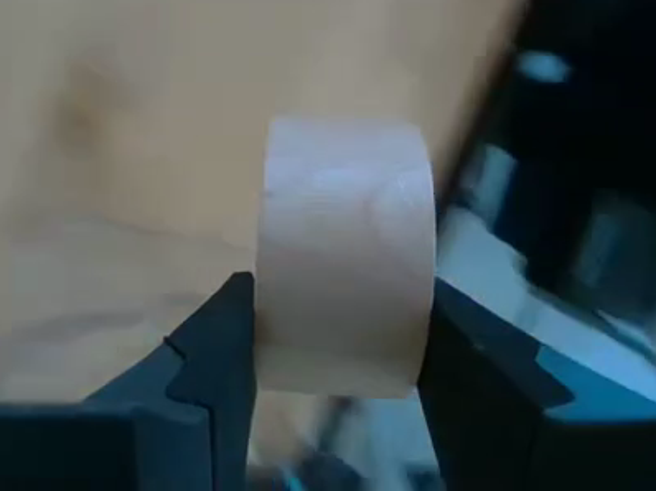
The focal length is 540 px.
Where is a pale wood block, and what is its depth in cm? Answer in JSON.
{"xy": [345, 254], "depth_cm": 9.1}
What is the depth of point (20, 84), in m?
0.213
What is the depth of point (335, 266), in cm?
9.1
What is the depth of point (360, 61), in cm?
28.9
